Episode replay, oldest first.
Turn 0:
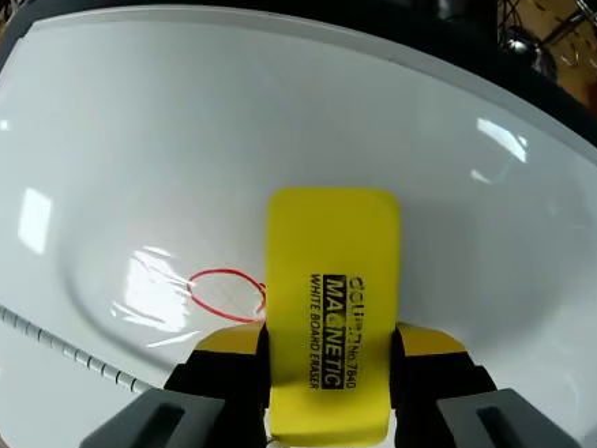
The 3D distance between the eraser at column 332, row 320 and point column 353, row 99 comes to 0.109 metres.
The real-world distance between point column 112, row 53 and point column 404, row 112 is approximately 0.203 metres.
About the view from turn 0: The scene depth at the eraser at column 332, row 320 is 0.092 metres.
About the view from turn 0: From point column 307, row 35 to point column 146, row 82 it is 0.102 metres.
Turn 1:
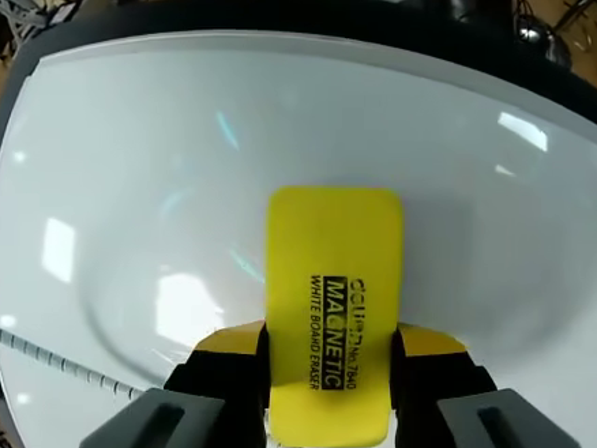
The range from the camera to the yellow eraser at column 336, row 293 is 0.092 metres.
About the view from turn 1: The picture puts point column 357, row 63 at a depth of 0.130 metres.
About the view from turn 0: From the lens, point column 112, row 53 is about 0.147 metres away.
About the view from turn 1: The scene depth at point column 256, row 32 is 0.140 metres.
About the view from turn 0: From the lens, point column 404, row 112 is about 0.137 metres away.
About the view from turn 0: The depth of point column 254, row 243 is 0.136 metres.
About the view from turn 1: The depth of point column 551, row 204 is 0.111 metres.
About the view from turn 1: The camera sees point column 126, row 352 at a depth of 0.137 metres.
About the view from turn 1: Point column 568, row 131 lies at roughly 0.110 metres from the camera.
